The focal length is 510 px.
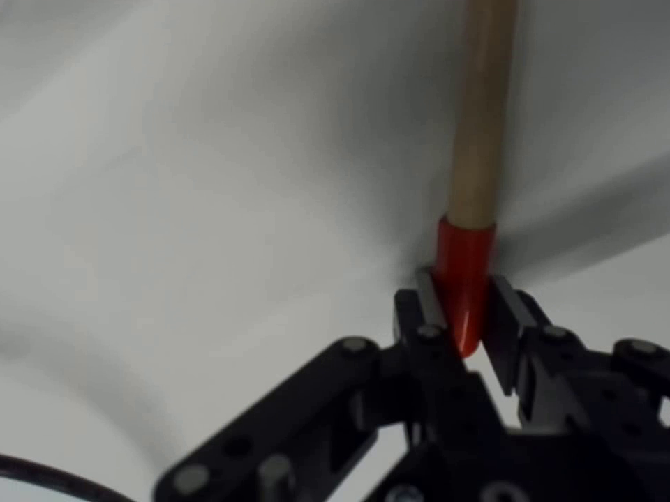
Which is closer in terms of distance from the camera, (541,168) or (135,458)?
(541,168)

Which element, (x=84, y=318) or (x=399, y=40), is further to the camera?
(x=84, y=318)

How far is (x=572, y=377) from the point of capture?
4.01 inches

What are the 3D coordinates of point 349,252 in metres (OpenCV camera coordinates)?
(0.005, 0.000, 0.173)

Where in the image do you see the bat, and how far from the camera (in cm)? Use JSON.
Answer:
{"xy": [479, 140], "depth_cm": 13.8}

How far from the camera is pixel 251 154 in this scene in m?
0.16

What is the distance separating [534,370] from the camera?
124mm

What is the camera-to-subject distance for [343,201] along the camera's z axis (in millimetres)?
164

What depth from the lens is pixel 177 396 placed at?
0.724 ft

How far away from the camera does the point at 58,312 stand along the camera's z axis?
0.20m

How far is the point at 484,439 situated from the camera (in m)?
0.08

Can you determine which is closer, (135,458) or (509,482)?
(509,482)

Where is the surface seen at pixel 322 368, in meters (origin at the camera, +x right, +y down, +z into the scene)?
(-0.003, 0.025, 0.111)

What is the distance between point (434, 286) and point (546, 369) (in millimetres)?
51

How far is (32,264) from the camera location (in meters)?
0.19

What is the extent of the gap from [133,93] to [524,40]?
0.11 m

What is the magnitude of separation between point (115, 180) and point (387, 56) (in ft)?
0.31

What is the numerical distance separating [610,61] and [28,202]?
0.18m
